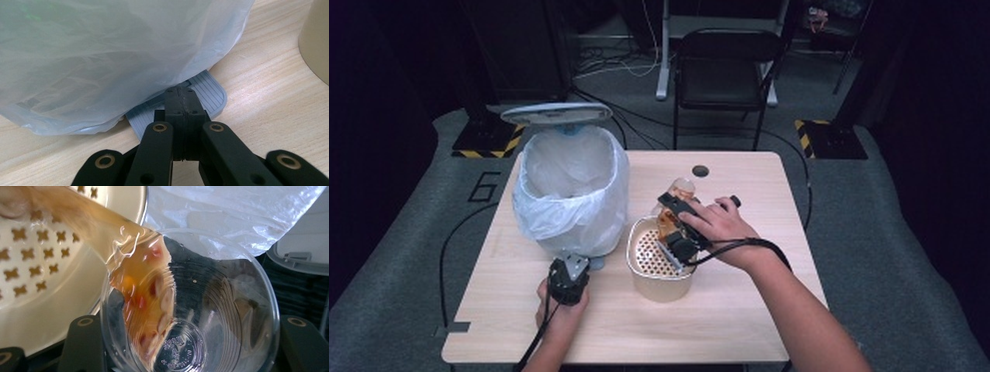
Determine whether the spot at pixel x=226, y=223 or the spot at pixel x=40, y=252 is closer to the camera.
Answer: the spot at pixel x=40, y=252
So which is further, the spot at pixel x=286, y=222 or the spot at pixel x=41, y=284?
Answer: the spot at pixel x=286, y=222
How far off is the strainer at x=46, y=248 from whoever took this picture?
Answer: 9.6 cm
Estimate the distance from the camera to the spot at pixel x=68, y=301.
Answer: 11.1 cm
